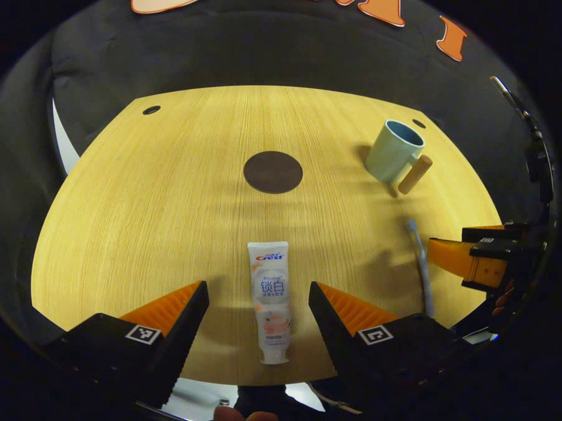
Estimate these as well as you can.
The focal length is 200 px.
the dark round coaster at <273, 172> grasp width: 3.9 in
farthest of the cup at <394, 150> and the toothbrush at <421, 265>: the cup
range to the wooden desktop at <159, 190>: 11.9 in
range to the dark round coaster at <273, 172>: 12.7 in
